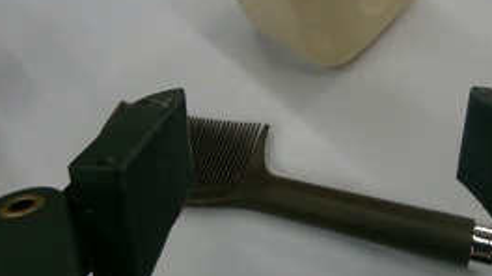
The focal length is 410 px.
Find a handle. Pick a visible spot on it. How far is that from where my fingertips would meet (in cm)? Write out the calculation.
Where the fingertips would meet: pixel (329, 146), depth ≈ 11.2 cm
Handle: pixel (425, 232), depth ≈ 15.9 cm
Ahead = object depth − fingertip depth = 15.9 − 11.2 = 4.7 cm
Right of the fingertips ≈ 4.2 cm
Down from the fingertips ≈ 3.7 cm
Straight-line distance = √(ahead² + right² + down²) = √(4.7² + 4.2² + 3.7²) = 7.3 cm
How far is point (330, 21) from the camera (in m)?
0.184
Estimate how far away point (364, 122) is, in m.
0.205
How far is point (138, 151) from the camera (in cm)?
7.4
